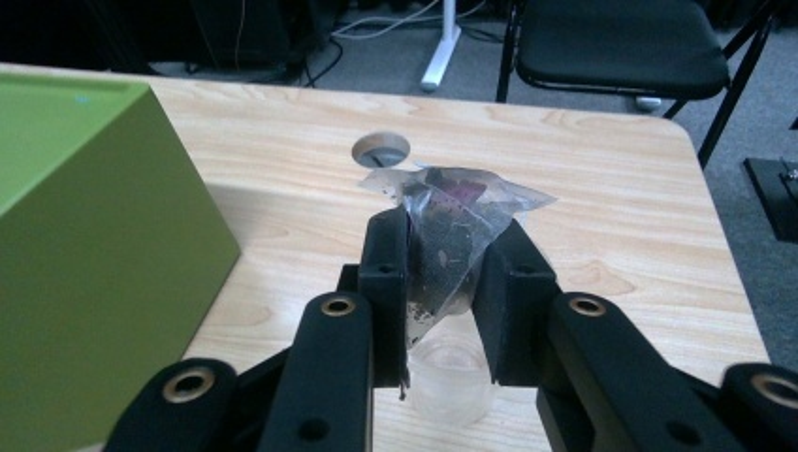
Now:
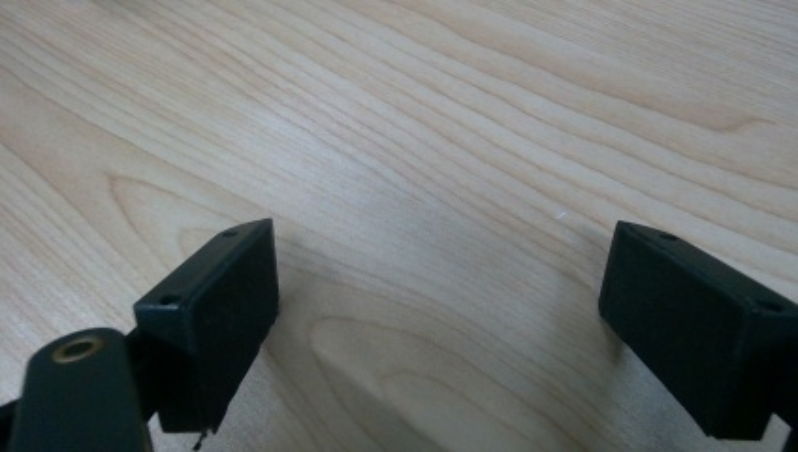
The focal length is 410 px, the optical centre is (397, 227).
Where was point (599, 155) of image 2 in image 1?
out of view
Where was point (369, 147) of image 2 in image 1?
out of view
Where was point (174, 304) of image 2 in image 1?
on the gripper
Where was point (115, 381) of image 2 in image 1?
on the gripper
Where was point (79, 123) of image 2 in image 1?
out of view
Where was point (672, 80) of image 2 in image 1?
out of view
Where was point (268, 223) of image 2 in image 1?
on the gripper
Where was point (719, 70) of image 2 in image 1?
out of view
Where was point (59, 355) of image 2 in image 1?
on the gripper
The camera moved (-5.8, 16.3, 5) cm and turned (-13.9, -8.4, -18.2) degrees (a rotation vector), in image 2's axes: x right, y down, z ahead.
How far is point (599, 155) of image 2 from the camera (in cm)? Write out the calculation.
In image 1: out of view, so can't triangulate
Depth by eye ≈ 12.2 cm
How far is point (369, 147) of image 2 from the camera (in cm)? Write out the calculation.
In image 1: out of view, so can't triangulate
Depth by eye ≈ 12.4 cm
